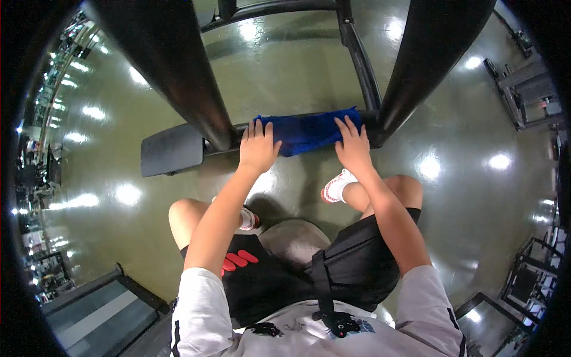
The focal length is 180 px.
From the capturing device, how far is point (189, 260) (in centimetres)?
23.5

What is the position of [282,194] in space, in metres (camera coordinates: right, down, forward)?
(-0.048, 0.027, 0.792)

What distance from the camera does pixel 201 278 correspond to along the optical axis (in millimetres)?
212

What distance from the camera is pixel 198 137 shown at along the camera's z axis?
17.17 inches

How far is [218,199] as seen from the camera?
296 millimetres

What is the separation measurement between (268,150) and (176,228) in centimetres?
28.0

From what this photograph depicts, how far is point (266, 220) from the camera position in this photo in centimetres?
80.0

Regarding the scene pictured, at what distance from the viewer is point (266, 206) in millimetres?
796

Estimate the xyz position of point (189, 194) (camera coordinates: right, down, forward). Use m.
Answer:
(-0.514, 0.031, 0.804)

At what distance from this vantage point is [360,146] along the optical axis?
39.1 cm

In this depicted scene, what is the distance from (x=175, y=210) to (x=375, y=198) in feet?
1.448

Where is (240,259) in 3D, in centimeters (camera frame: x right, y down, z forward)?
(-11.3, 15.2, 35.9)

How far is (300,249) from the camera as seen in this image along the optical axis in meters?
0.450

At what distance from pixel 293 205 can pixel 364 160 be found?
0.467 m

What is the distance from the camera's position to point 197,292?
0.191m

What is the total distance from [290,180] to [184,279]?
0.622 metres

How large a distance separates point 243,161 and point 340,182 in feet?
1.343
